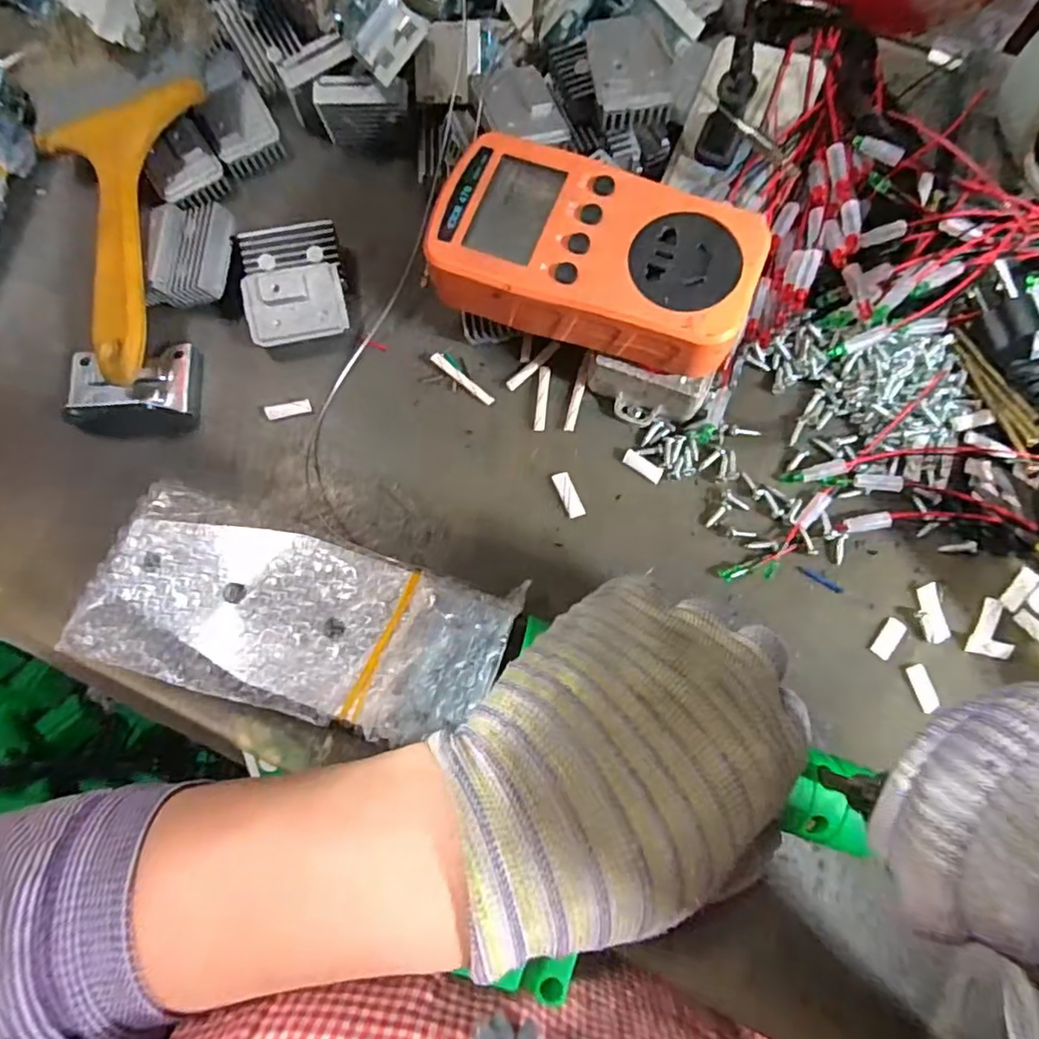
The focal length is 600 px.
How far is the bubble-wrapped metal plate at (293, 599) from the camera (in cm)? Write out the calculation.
Edge pixels: (97, 566), (495, 679)
Physical span ~ 15.7 cm
Span in the image = sqrt((495 - 97)**2 + (679 - 566)**2) = 414 px
Distance = focal length * physical span / span in the image = 600 * 15.7 / 414 = 22.8 cm
